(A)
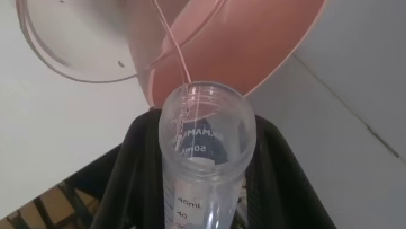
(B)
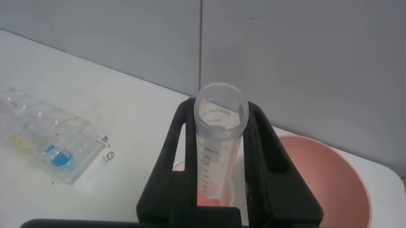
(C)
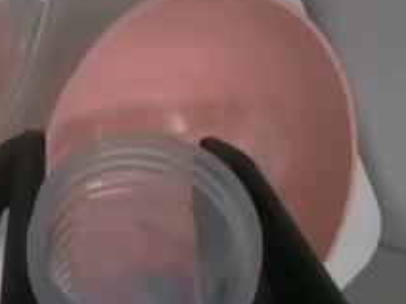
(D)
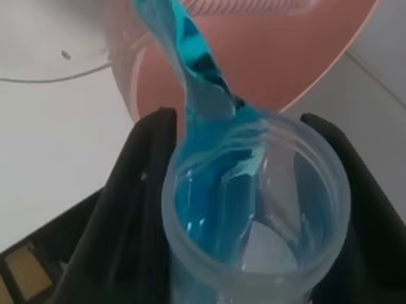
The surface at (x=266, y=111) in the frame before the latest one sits thirty centimetres from the camera.
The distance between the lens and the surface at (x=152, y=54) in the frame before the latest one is twenty-seven centimetres.
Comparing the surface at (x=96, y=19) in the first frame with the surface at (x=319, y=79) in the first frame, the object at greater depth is the surface at (x=319, y=79) in the first frame.
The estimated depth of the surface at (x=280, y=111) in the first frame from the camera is fifty-four centimetres.
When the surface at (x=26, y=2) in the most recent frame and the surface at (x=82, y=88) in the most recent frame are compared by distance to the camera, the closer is the surface at (x=26, y=2) in the most recent frame.
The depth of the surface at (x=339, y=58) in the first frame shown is forty centimetres.
